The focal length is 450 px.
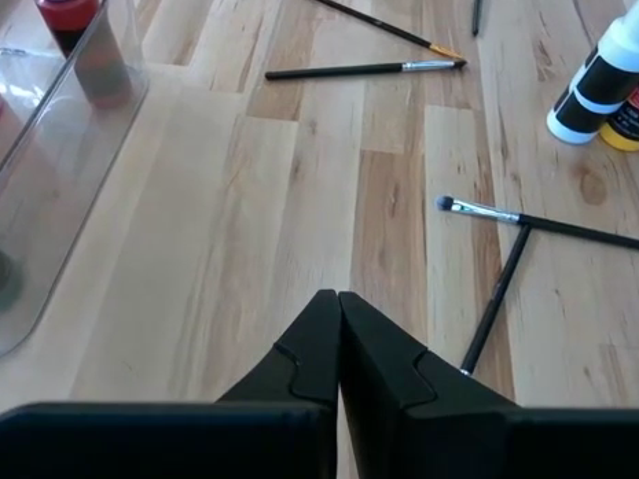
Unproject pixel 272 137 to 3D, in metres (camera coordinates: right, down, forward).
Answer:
(-0.032, -0.070, 0.305)

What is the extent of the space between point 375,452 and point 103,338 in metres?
0.201

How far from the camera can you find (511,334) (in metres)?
0.246

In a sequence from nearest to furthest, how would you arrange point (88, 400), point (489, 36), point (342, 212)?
point (88, 400)
point (342, 212)
point (489, 36)

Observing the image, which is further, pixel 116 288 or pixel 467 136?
pixel 467 136

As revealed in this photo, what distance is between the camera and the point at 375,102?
0.328 metres

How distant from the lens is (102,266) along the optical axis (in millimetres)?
250

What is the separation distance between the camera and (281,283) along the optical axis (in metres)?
0.252

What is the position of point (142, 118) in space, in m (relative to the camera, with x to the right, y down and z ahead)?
(-0.126, -0.086, 0.308)

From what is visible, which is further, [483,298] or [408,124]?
[408,124]

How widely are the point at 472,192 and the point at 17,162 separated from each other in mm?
254

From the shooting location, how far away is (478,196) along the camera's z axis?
29.1 centimetres

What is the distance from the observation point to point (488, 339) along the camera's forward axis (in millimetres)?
243

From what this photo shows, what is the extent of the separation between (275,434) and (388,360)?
40mm

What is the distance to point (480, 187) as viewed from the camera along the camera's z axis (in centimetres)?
29.5

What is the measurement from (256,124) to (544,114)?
21.0cm

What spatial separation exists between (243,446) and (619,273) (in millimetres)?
297

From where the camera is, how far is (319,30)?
365 mm

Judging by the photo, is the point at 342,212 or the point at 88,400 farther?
the point at 342,212

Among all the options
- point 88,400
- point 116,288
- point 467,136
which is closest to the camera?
point 88,400

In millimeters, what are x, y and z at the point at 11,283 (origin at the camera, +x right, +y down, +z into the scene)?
(-170, 24, 235)

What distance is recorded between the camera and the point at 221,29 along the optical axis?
0.360m

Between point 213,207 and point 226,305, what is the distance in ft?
0.215
